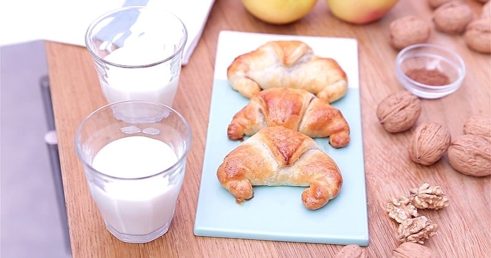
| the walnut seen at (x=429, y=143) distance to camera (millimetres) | 795 |
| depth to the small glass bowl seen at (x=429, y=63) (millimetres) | 913 |
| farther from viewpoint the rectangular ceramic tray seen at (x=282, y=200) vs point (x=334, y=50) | point (x=334, y=50) |
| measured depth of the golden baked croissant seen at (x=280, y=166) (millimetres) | 762 |
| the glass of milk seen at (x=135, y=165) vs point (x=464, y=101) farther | point (x=464, y=101) |
